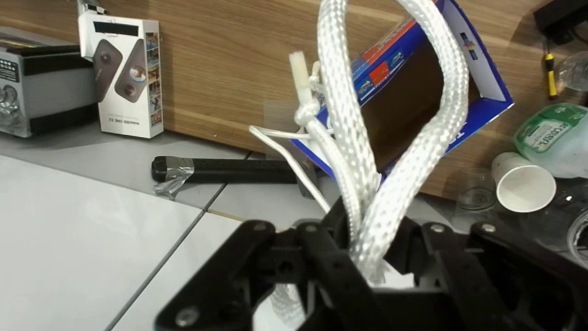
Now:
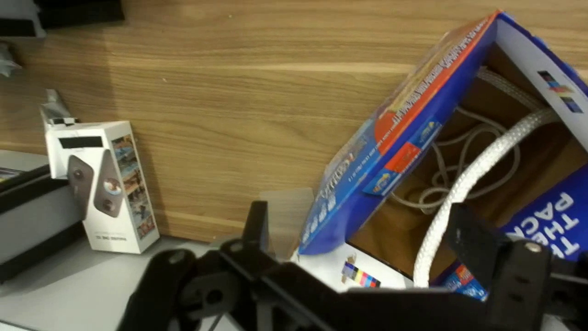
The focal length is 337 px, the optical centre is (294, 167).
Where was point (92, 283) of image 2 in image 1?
[111, 152]
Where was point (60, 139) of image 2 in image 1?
[95, 23]
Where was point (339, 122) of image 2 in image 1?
hidden
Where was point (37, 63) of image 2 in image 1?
out of view
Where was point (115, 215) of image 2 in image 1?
[134, 100]
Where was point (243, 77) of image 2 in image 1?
[270, 0]
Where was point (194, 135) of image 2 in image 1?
[216, 44]
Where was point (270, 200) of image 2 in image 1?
[271, 107]
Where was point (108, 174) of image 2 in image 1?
[136, 62]
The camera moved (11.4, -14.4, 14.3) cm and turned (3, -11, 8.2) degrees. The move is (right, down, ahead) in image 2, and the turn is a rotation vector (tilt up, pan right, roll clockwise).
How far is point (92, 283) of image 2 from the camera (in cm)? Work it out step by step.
Match in image 1: (111, 152)
Lens distortion: small
With the camera's turn undone = (111, 152) rotated by (-3, 11, -8.2) degrees = (188, 190)
Disparity in x = 188 - 92 = 96 px
Pixels from centre = 188 - 294 = -106 px
Depth = (focal length * move right - pixels from centre * move ahead) / disparity = (337 * 11.4 - (-106) * 14.3) / 96 = (3841.8 - (-1515.8)) / 96 = 5357.6 / 96 = 55.8 cm
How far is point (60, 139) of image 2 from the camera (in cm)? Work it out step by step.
Match in image 1: (95, 23)
Lens distortion: small
With the camera's turn undone = (95, 23) rotated by (-3, 11, -8.2) degrees = (162, 77)
Disparity in x = 162 - 60 = 102 px
Pixels from centre = 162 - 294 = -132 px
Depth = (focal length * move right - pixels from centre * move ahead) / disparity = (337 * 11.4 - (-132) * 14.3) / 102 = (3841.8 - (-1887.6)) / 102 = 5729.4 / 102 = 56.2 cm
